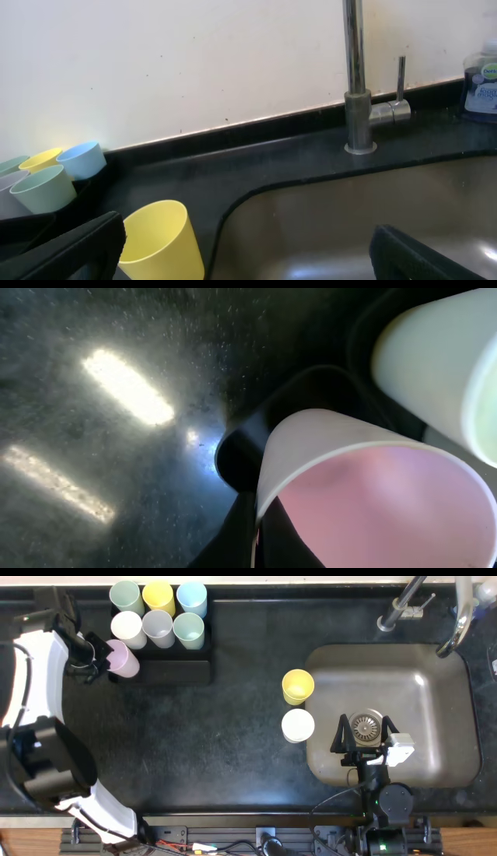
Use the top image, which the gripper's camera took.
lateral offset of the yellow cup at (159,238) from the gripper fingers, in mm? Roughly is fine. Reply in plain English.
I'd say 95 millimeters to the left.
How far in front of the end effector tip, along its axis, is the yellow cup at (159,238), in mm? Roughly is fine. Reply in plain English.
117 millimeters in the pointing direction.
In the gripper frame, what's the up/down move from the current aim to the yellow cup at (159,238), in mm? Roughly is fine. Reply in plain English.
Shift 140 millimeters down to line up.
